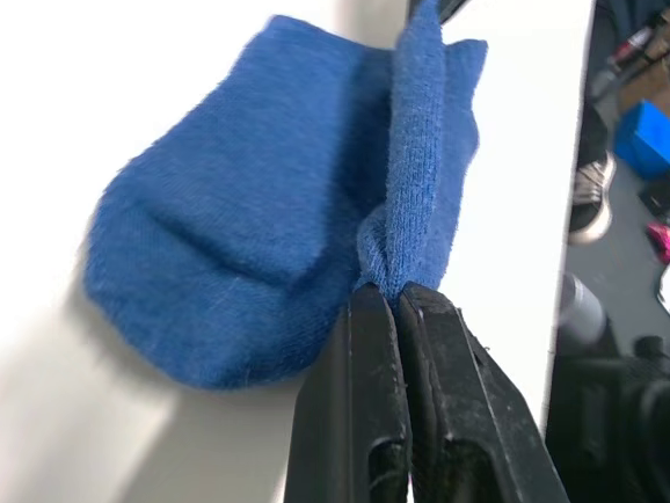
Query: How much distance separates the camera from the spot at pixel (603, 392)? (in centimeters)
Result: approximately 28.6 centimeters
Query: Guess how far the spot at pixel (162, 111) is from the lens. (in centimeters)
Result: approximately 14.5 centimeters
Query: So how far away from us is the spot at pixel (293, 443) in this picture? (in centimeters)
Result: approximately 6.1 centimeters
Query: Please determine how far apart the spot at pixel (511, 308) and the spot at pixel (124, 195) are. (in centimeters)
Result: approximately 14.3 centimeters
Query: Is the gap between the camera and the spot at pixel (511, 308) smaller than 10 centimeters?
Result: no
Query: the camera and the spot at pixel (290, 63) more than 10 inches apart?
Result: no
